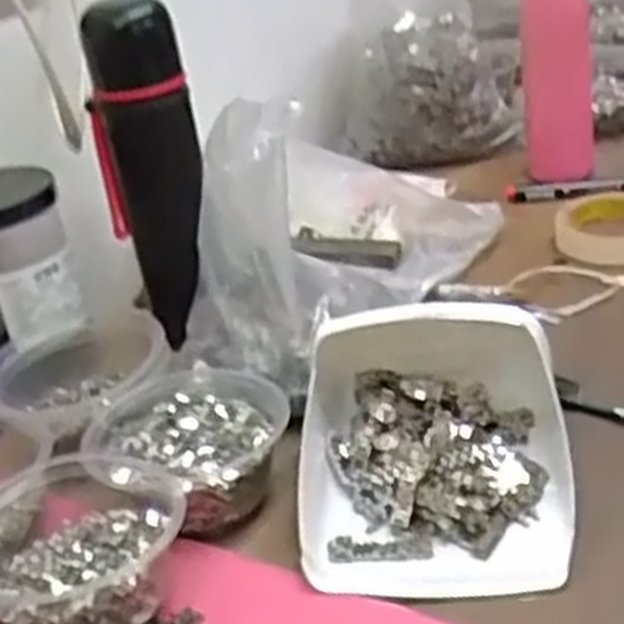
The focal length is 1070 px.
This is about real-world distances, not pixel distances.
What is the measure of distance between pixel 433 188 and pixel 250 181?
34.4cm

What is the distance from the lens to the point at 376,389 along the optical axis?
67.4 centimetres

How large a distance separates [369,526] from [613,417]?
0.584 feet

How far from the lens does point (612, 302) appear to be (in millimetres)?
793

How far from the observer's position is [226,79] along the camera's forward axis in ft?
4.22

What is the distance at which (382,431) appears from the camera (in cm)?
62.5

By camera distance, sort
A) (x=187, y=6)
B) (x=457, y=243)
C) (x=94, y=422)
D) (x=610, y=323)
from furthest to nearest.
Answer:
(x=187, y=6) → (x=457, y=243) → (x=610, y=323) → (x=94, y=422)

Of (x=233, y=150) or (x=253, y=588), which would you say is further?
(x=233, y=150)

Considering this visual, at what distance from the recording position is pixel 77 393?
0.74m

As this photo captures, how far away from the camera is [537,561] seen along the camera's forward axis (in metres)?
0.56

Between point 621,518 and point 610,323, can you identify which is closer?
point 621,518

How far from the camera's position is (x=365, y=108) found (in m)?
1.05

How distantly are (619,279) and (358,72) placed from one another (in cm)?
37.9

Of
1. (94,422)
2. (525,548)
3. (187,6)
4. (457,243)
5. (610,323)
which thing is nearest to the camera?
(525,548)

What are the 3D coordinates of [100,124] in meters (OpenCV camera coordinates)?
(-0.147, -0.131, 0.758)

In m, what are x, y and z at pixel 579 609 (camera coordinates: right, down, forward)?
(0.135, 0.150, 0.532)

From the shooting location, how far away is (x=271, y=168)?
68.8cm

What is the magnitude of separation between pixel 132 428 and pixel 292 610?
0.16 m

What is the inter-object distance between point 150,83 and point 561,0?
0.45 meters

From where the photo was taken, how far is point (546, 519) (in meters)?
0.58

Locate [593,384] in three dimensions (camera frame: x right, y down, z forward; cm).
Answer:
(18.3, 4.7, 68.2)

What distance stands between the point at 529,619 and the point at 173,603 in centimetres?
18.6

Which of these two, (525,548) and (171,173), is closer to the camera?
(525,548)
